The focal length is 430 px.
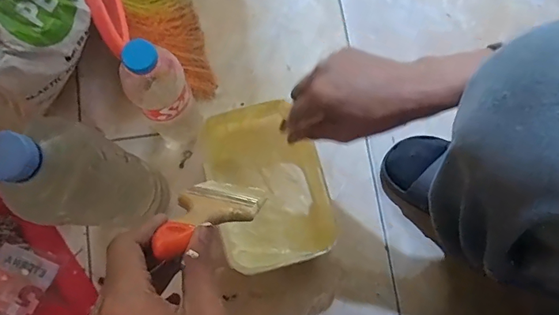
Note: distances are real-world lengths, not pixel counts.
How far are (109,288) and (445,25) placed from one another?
0.61 meters

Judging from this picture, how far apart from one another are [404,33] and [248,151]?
0.30 metres

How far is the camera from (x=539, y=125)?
0.535ft

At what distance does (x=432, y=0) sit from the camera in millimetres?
662

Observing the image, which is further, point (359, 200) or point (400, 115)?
point (359, 200)

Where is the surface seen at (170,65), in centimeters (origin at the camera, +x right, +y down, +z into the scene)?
(-10.7, -9.0, 41.8)

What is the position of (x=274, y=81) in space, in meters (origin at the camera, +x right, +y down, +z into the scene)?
(-0.007, -0.113, 0.635)

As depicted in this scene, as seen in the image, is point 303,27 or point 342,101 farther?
point 303,27

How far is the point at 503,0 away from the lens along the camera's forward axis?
0.66 m

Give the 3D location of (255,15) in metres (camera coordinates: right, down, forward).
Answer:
(-0.036, -0.213, 0.640)

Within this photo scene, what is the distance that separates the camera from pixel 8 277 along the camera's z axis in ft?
1.73

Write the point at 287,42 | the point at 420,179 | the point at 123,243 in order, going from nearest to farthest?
the point at 123,243, the point at 420,179, the point at 287,42

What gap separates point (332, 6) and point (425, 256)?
0.39m

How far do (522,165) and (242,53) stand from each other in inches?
20.33

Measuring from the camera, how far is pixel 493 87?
18.8 cm

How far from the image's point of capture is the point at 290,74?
2.088ft

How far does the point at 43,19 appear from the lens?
17.51 inches

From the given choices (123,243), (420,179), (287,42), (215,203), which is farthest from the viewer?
(287,42)

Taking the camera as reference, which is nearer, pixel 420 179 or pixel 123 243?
pixel 123 243

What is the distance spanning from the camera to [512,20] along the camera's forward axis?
2.141 ft

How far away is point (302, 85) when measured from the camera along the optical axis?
410mm

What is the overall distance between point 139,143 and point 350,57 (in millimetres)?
336

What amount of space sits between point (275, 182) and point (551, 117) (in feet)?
1.46
